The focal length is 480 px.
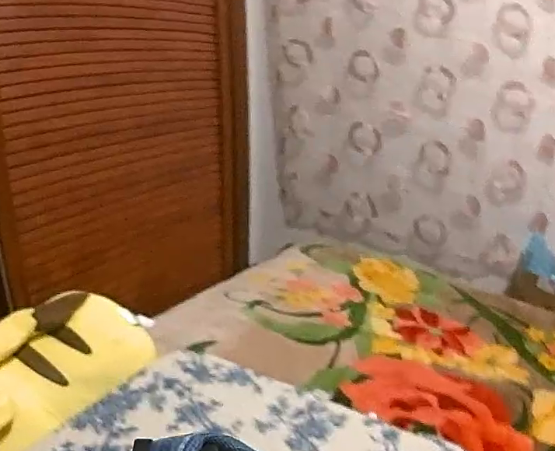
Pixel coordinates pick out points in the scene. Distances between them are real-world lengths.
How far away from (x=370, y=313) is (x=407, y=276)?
10.10 inches

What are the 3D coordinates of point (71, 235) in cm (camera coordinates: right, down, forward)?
(-41.2, 1.2, 90.3)

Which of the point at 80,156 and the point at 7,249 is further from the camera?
the point at 80,156

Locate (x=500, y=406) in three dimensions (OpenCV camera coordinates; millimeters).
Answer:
(486, 340, 875)

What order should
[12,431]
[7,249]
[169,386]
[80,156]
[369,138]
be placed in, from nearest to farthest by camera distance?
[169,386], [12,431], [7,249], [80,156], [369,138]

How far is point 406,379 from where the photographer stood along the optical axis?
94.9cm

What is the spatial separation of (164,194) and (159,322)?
32.0 cm

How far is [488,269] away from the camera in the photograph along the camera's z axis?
1988 mm

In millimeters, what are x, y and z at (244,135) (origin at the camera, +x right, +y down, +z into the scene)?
(-93, -276, 1456)

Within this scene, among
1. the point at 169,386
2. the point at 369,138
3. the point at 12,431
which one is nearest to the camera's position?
the point at 169,386

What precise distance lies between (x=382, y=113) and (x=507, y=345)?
4.068 feet

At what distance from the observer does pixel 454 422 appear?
2.693 ft

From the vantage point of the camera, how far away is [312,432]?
406 millimetres

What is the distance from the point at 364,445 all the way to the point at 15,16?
2.776 feet

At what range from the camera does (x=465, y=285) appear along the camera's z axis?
4.554 feet

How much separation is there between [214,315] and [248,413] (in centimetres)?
63.0

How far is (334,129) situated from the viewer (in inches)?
86.49

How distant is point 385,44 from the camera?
6.464ft

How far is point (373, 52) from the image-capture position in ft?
6.584

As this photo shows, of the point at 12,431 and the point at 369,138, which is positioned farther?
the point at 369,138

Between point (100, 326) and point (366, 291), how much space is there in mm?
825

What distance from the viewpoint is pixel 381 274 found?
1395mm
